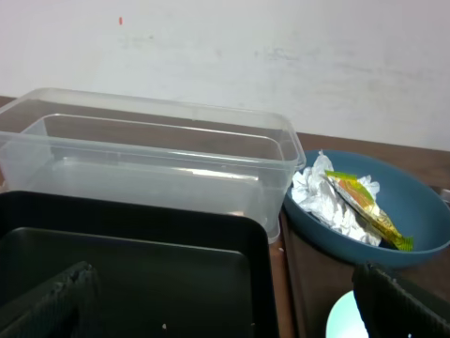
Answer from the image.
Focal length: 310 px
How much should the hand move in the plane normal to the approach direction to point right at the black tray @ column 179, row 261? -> 4.4 cm left and 14.3 cm down
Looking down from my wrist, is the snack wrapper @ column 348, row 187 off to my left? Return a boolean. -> false
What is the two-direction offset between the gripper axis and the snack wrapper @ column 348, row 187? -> 15.7 cm right and 11.9 cm down
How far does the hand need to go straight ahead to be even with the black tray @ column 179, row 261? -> 16.0 cm
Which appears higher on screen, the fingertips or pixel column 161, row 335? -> the fingertips
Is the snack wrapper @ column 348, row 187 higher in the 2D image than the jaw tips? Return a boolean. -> true
